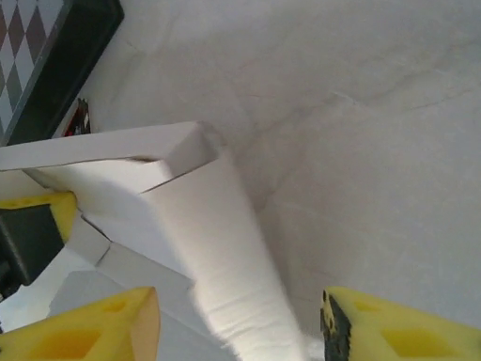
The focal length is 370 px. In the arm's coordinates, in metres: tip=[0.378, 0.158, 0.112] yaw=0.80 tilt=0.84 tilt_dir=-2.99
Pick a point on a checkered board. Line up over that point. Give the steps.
Checkered board: pixel (29, 1)
Spot straight below the gripper: (381, 244)
Error right in the image ≈ -0.306 m
Error up in the image ≈ 0.195 m
Image right, in the arm's axes = (cos(yaw), sin(yaw)) = (cos(0.80), sin(0.80)) = (0.697, 0.717)
Image up, in the arm's axes = (-sin(yaw), cos(yaw)) = (-0.717, 0.697)
Move = error right · image right + error up · image up = -0.306 · (0.697, 0.717) + 0.195 · (-0.717, 0.697) = (-0.353, -0.083) m
Goal = tip + move = (0.378, 0.158) + (-0.353, -0.083) = (0.025, 0.075) m
Length of the move = √((-0.353)² + (-0.083)²) = 0.363 m
Already lined up (within 0.02 m)? 0.363 ≥ 0.02, so no
